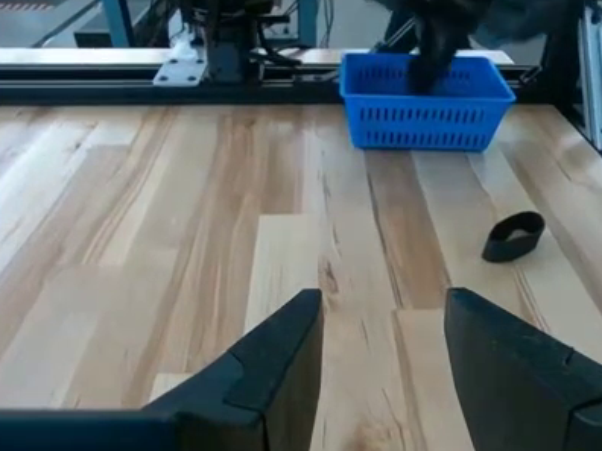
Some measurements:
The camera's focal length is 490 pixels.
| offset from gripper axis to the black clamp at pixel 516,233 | Right by 113 millimetres / down by 70 millimetres. |
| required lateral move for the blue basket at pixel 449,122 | Right. |
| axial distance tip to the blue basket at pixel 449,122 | 347 millimetres. |
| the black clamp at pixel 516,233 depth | 357 millimetres. |
